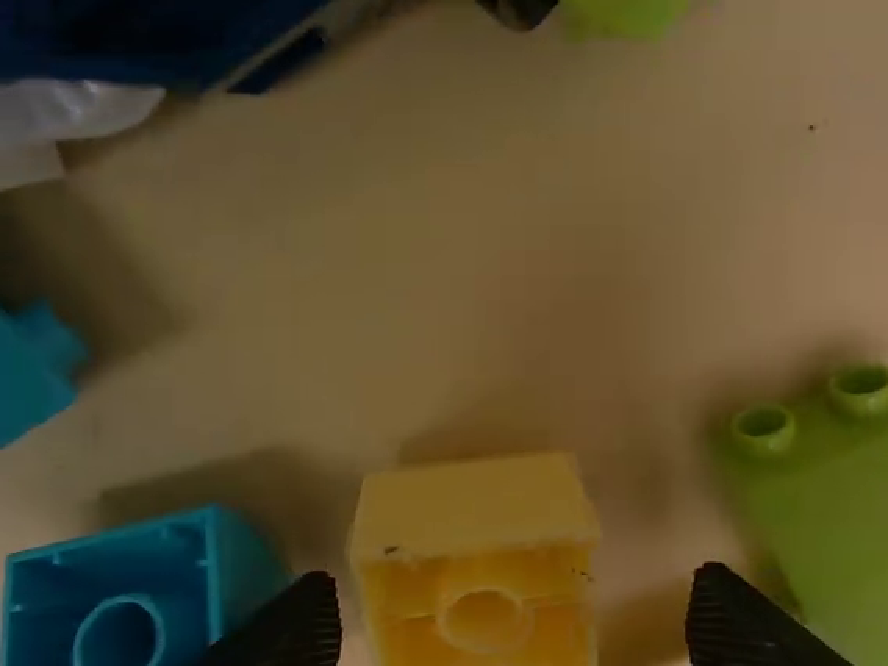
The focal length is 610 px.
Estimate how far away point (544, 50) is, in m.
0.078
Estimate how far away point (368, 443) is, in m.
0.099
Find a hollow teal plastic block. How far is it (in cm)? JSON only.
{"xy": [118, 641], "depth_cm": 8.2}
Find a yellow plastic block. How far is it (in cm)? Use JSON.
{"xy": [486, 624], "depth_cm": 8.8}
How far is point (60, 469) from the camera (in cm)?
9.6
